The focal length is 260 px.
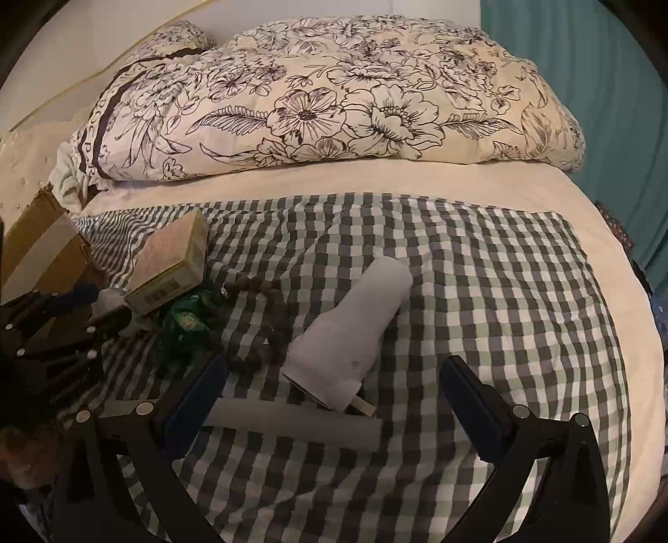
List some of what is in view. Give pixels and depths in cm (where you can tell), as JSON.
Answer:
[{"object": "white tube", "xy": [292, 422], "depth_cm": 13.4}, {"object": "teal curtain", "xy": [606, 84]}, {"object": "brown bead string", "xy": [267, 318]}, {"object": "white cylinder", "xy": [355, 330], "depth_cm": 13.8}, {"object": "checked cloth", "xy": [501, 293], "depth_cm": 16.2}, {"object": "floral duvet", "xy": [334, 96], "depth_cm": 27.5}]

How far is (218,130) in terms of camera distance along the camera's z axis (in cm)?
29.4

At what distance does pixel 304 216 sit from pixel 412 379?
0.171m

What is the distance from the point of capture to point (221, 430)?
13.3 centimetres

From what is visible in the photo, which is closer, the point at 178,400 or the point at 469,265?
the point at 178,400

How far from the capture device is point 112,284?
228mm

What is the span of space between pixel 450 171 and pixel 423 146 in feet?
0.163

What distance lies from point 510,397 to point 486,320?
5.6cm

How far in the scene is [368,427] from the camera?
128 mm

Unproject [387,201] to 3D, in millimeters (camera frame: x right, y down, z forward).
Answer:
(51, -75, 233)

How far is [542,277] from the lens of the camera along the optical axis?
162 millimetres

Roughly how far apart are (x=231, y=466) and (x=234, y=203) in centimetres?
27.6

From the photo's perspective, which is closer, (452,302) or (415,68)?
(452,302)

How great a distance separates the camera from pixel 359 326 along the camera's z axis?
14.0 centimetres

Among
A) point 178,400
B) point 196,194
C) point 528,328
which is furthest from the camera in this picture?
point 196,194

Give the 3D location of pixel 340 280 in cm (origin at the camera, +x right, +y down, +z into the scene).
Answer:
(0.5, -0.1, 19.0)

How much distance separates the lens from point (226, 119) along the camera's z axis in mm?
288

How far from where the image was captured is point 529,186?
264 millimetres
